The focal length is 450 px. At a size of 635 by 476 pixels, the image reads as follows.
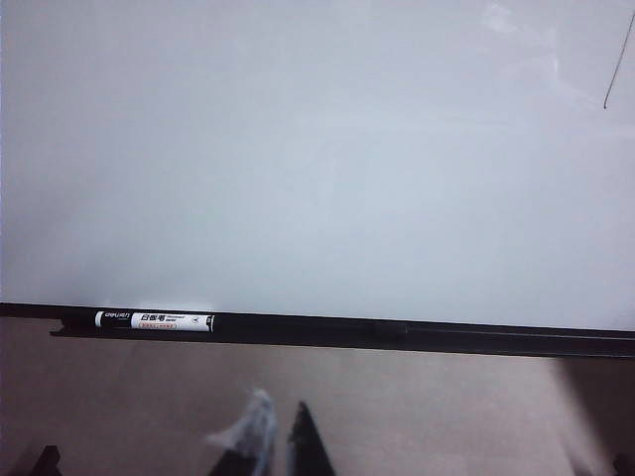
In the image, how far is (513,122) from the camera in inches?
13.76

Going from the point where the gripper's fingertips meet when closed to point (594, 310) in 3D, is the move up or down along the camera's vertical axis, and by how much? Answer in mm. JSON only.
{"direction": "down", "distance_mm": 33}

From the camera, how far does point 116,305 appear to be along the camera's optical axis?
1.461 feet

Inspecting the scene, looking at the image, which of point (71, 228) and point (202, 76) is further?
point (71, 228)

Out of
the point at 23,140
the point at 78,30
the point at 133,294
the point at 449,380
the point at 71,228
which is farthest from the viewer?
the point at 449,380

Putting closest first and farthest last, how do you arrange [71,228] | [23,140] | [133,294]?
1. [23,140]
2. [71,228]
3. [133,294]

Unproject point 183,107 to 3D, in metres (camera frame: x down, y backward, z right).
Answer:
(-0.101, -0.347, -0.110)

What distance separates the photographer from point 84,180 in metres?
0.378

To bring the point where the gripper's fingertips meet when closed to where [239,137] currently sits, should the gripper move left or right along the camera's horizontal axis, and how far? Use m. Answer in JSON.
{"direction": "left", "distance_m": 0.059}

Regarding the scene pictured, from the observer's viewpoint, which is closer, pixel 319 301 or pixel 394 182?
pixel 394 182

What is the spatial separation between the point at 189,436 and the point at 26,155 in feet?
2.470

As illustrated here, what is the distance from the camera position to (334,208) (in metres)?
0.388

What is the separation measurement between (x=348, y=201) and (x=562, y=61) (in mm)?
188

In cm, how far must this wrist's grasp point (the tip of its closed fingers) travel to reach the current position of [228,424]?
93.6

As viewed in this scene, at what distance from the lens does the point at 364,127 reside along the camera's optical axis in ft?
1.156

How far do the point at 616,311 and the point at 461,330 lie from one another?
0.153 meters

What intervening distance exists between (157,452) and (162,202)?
77.0 cm

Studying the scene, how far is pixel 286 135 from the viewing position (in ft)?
1.171

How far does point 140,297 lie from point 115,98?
19.2 cm

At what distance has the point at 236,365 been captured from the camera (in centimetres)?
87.9

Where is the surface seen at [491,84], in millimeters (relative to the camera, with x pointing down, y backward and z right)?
(-114, -335, 123)

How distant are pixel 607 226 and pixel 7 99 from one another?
19.81 inches

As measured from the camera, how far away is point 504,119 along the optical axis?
0.349 m

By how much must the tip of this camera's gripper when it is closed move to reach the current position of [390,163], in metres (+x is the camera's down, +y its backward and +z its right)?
(-0.100, -0.272, 0.062)

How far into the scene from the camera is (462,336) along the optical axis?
0.448 metres

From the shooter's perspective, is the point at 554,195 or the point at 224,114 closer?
the point at 224,114

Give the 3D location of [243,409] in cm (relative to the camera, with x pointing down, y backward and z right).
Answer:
(34.9, -92.7, -16.9)
